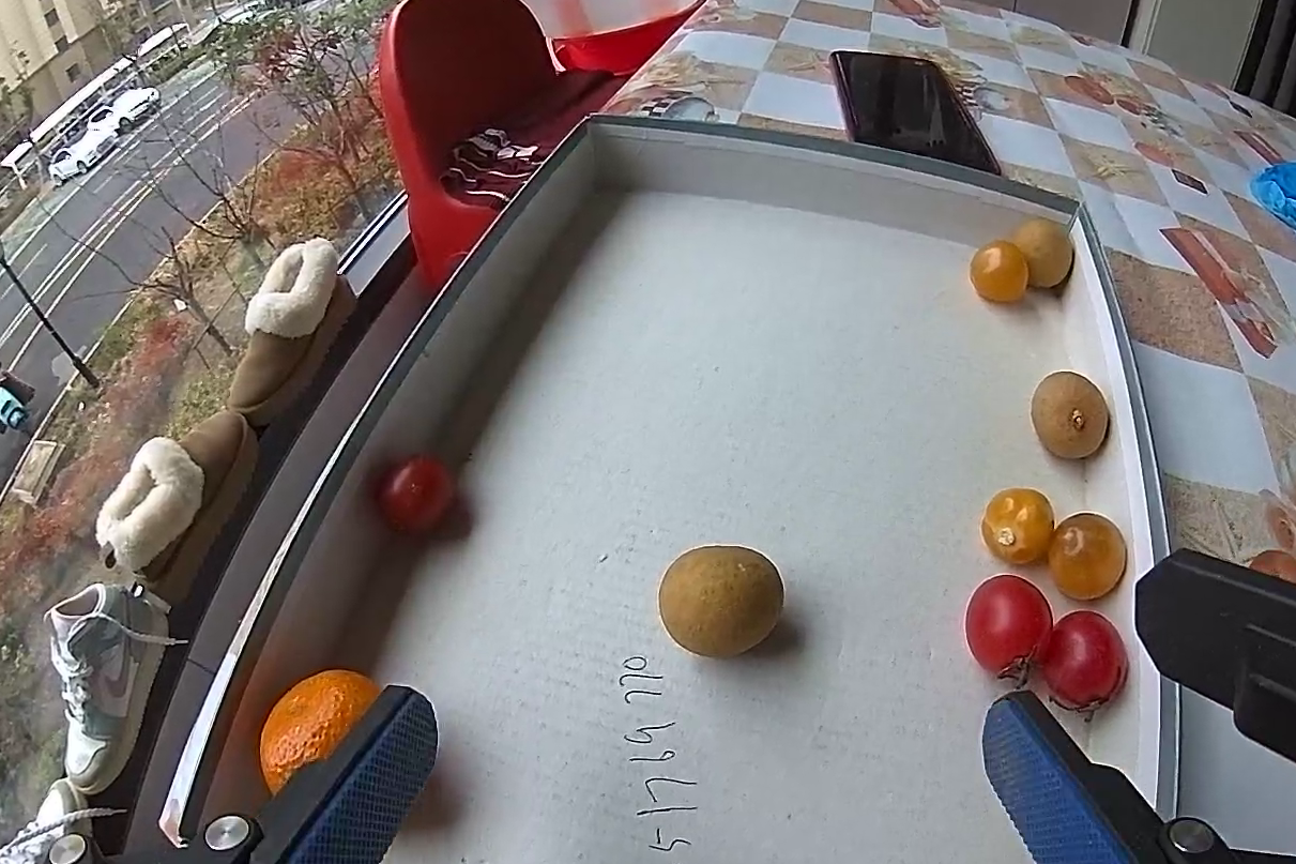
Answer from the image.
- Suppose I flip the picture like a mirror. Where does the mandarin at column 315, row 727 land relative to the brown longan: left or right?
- right
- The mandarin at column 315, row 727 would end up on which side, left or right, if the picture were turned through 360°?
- left
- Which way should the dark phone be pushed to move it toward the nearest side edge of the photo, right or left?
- right
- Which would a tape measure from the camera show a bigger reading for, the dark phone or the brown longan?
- the dark phone
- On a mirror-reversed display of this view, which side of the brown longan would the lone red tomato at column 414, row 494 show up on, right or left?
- right
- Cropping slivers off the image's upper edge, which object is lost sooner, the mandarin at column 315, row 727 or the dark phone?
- the dark phone
